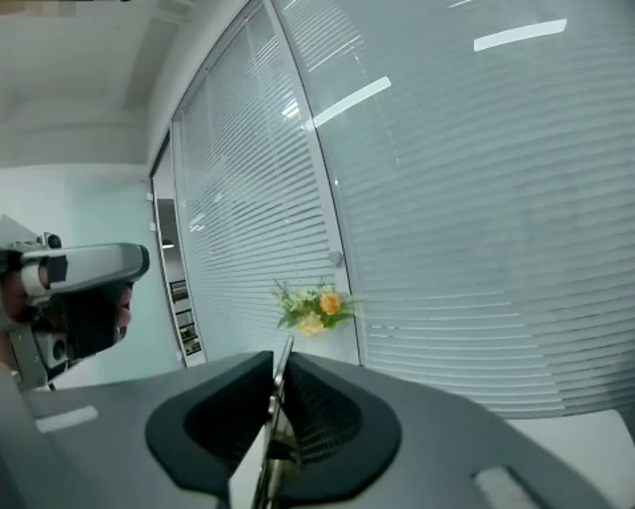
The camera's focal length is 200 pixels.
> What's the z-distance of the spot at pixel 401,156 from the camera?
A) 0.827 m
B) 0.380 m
B
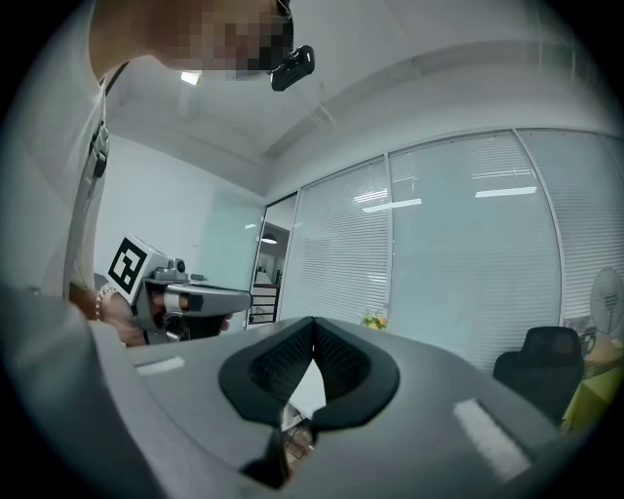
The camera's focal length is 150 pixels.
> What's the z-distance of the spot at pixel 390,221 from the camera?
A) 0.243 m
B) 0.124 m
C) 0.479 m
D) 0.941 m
D
